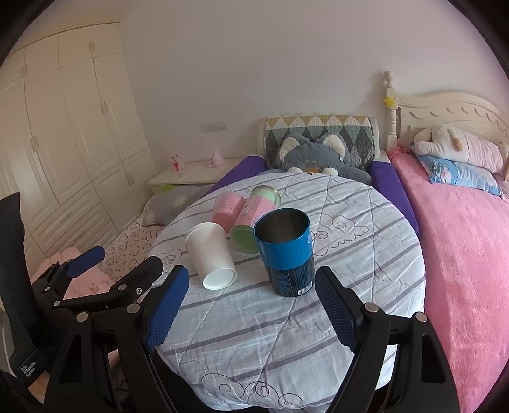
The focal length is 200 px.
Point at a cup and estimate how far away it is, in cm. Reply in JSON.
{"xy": [205, 240], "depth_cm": 29.4}
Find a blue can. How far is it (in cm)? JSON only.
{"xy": [283, 231], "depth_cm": 24.3}
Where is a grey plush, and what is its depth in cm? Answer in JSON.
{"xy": [310, 155], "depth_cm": 93.1}
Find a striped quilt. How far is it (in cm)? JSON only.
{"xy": [246, 346], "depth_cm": 20.0}
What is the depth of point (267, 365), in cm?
17.5
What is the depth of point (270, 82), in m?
1.061
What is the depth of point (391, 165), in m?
0.788
